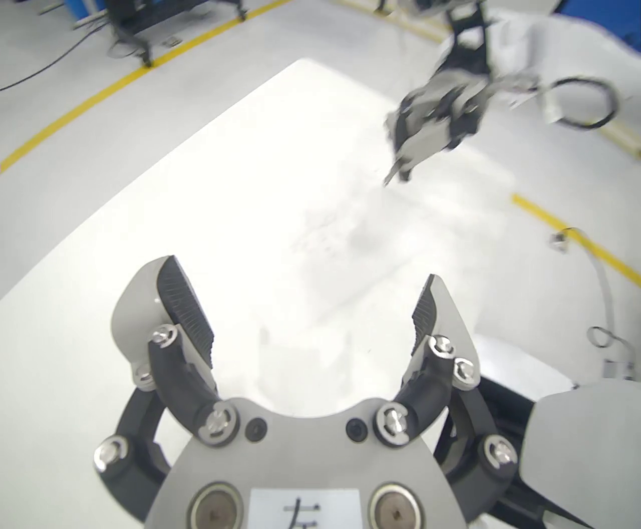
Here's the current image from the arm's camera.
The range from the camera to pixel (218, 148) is 43.3 cm.
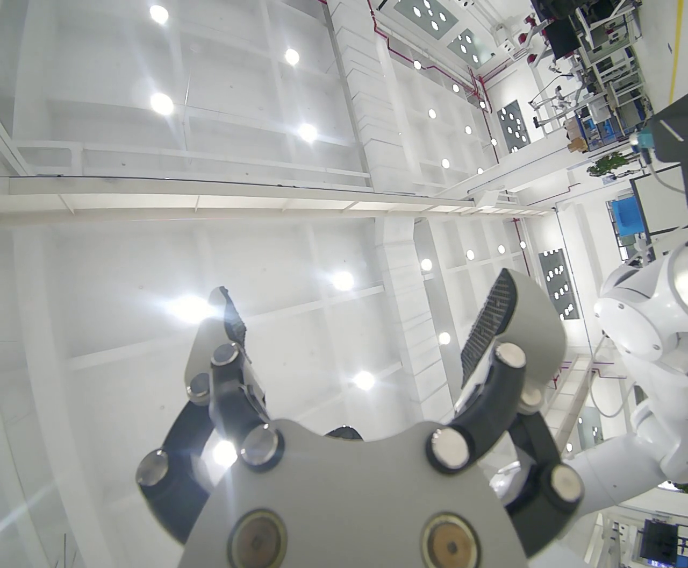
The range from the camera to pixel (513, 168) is 444.2 cm.
